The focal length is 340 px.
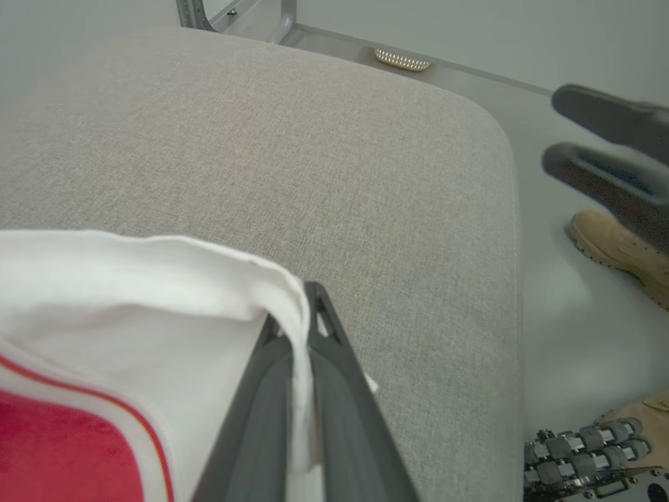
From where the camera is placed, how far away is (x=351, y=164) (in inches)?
11.28

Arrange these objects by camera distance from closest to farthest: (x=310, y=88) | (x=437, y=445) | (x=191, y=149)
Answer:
(x=437, y=445), (x=191, y=149), (x=310, y=88)

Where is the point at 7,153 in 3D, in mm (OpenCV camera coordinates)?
(-266, -80, 252)

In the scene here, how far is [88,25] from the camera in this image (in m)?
0.646

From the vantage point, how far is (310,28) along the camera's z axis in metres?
1.093

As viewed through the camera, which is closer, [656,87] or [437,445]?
[437,445]

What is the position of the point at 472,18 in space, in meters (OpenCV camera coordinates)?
(0.353, -0.595, 0.902)

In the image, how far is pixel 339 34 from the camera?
1070 millimetres

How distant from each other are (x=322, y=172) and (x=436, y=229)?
9.9 cm

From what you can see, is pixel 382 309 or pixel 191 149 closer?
pixel 382 309

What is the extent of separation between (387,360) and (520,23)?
3.331 ft

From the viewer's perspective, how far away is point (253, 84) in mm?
340

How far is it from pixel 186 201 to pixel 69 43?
2.194 ft

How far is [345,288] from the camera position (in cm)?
21.6

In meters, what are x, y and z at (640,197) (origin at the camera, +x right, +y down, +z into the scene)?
(0.083, -0.014, 0.096)

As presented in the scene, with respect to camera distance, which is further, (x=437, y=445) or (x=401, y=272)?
(x=401, y=272)

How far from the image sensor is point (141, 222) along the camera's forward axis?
22.0 centimetres

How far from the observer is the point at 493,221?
27.7 centimetres

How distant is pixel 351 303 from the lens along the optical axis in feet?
0.687

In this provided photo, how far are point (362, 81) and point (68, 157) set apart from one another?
29.0cm

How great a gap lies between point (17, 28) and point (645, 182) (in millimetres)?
830

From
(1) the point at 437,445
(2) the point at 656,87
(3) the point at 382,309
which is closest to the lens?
(1) the point at 437,445

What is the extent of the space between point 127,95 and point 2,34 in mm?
447
